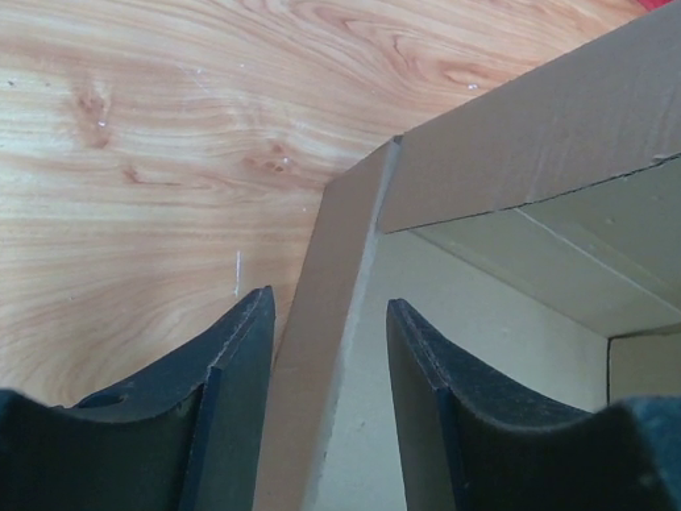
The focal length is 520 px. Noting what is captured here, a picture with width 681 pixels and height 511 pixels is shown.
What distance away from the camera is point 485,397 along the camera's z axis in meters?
0.078

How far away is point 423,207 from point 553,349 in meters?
0.202

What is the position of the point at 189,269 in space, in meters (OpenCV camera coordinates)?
(-0.069, 0.006, 0.235)

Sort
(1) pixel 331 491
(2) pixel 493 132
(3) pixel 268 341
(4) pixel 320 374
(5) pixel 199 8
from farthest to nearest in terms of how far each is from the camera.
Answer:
(5) pixel 199 8 > (1) pixel 331 491 > (4) pixel 320 374 > (2) pixel 493 132 > (3) pixel 268 341

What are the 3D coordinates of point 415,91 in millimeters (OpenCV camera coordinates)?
(50, -110, 343)

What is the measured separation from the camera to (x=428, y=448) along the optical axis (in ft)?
0.278

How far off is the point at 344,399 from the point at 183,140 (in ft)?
0.494

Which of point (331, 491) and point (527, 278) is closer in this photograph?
point (331, 491)

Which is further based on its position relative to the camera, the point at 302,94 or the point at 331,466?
the point at 302,94

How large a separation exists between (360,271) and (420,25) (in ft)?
0.746

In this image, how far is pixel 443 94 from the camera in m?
0.358

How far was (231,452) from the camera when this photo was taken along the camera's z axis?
94 mm

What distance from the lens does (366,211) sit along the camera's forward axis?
233mm

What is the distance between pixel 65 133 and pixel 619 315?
0.348 meters

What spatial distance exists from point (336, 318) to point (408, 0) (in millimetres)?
256

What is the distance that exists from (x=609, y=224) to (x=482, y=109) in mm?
105

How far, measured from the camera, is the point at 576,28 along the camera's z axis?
0.484m

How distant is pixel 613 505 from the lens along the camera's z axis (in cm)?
3.7

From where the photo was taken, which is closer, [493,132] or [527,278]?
[493,132]

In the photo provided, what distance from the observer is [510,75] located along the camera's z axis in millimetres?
407

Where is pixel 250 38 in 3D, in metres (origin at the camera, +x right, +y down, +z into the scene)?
(-0.050, -0.121, 0.281)

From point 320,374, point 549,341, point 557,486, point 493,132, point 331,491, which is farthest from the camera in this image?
point 549,341

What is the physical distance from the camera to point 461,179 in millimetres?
192
